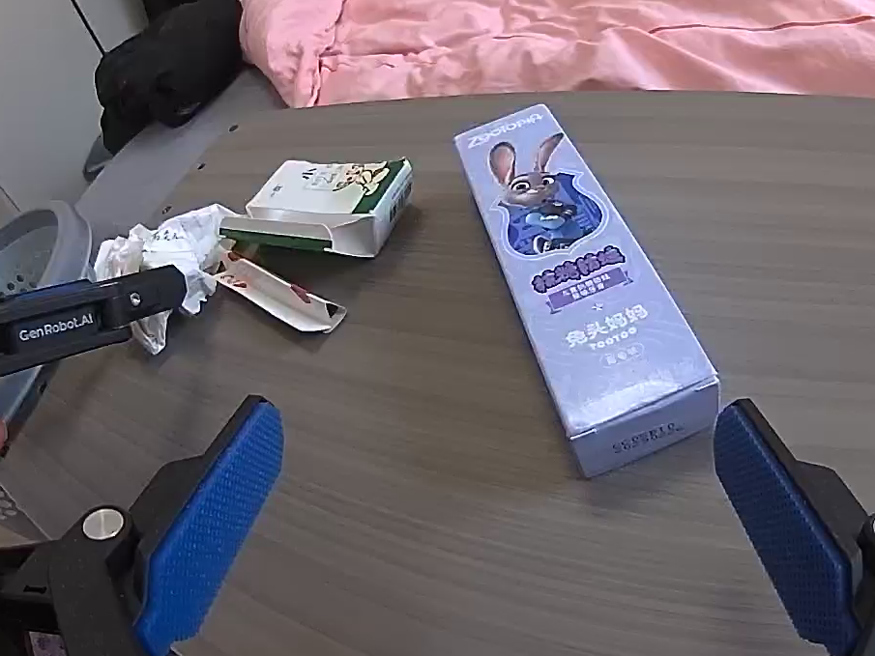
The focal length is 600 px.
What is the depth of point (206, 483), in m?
0.080
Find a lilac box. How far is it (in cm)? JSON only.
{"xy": [630, 379], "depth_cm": 15.2}
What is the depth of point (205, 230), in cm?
27.2
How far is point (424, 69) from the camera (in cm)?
58.3
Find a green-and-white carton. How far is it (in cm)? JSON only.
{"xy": [340, 209], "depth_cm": 24.7}
